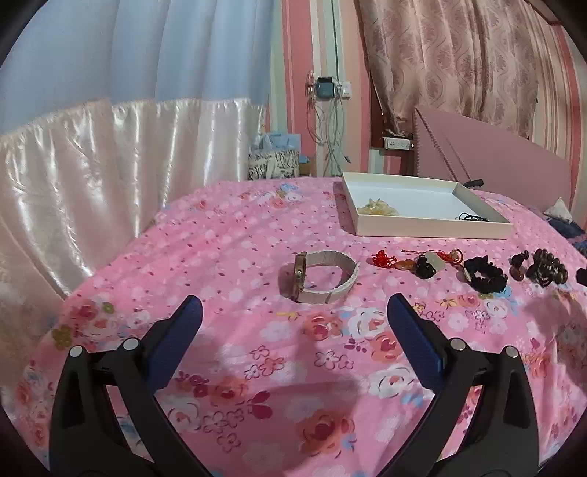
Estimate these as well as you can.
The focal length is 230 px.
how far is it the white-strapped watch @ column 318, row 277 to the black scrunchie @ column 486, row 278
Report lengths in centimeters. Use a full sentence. From the white-strapped watch @ column 318, row 277 to the black scrunchie @ column 486, row 278 it is 22.6 centimeters.
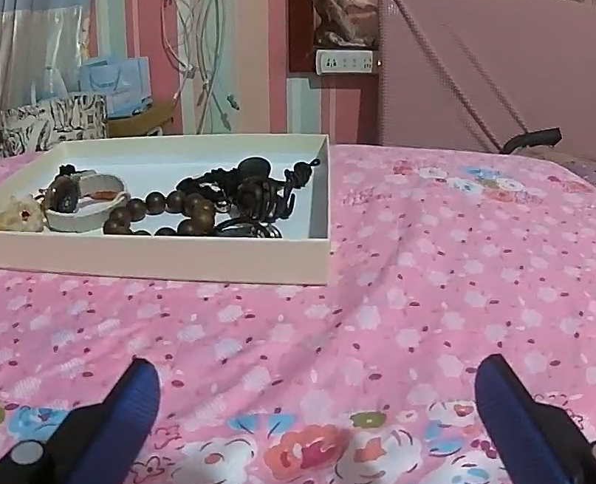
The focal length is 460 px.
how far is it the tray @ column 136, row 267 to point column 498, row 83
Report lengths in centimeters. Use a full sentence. From the tray @ column 136, row 267 to point column 498, row 83 it is 98.7 centimeters.
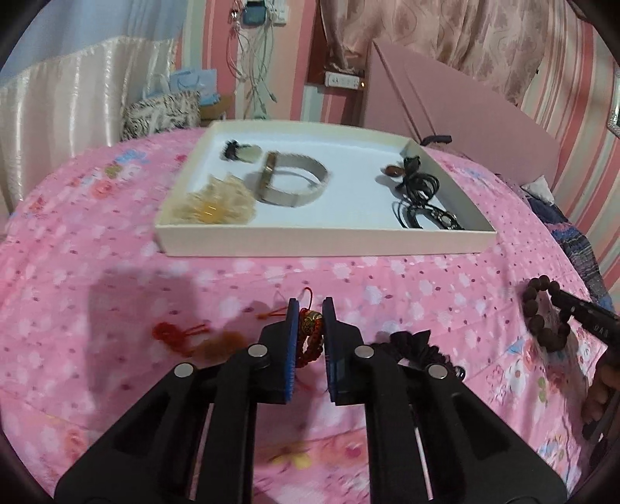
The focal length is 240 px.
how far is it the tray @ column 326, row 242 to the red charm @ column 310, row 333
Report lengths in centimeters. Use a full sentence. From the tray @ column 326, row 242 to the red charm @ column 310, row 333 it is 8.3 centimeters.
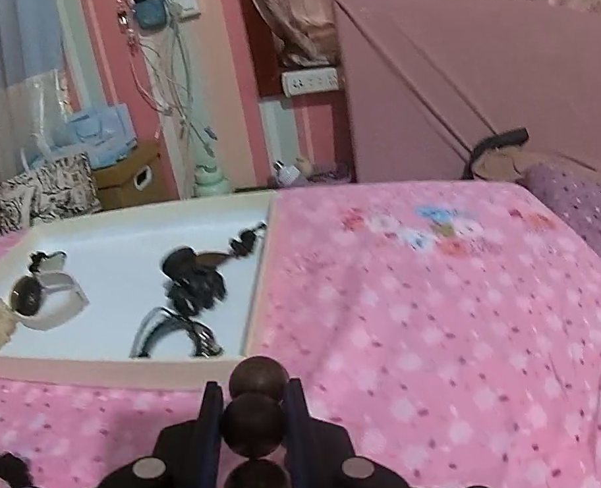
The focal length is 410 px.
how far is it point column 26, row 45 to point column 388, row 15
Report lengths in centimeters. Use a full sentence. From point column 26, row 45 to point column 388, row 15 it is 95.6 centimeters.
